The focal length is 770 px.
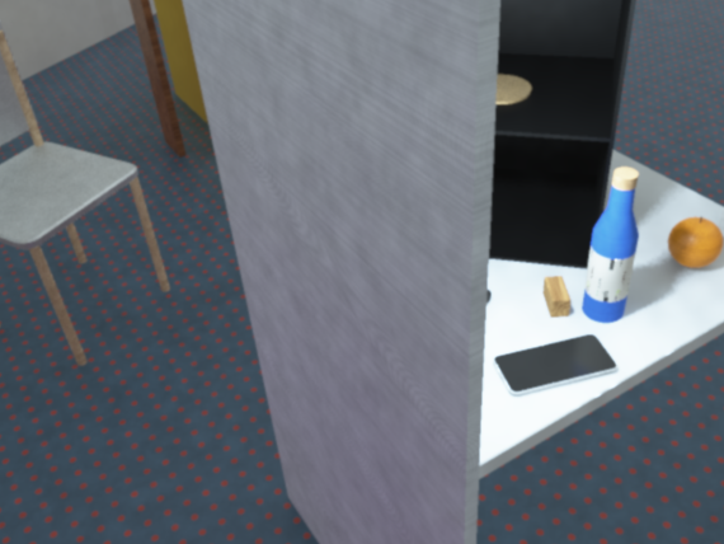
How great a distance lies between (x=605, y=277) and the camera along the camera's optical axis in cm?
104.6

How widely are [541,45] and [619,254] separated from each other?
0.44m

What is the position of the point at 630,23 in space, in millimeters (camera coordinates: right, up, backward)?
(335, 310, -953)

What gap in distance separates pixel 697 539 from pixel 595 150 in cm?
94.9

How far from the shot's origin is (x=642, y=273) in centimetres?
117.5

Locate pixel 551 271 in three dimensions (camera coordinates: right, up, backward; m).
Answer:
(0.298, 0.001, -1.196)

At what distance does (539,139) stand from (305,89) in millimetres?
641

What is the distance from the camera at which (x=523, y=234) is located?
4.162ft

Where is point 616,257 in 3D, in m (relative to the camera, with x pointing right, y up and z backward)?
(0.342, 0.020, -1.020)

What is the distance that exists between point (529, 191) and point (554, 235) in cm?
14.2

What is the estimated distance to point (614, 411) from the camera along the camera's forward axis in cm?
201.2

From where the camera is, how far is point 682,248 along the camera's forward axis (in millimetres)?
1145

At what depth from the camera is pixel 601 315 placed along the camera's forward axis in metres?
1.09

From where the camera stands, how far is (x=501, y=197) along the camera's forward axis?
1.36 metres

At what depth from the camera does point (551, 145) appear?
4.546 feet

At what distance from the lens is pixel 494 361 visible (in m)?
1.04

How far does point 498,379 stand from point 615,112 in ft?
1.29
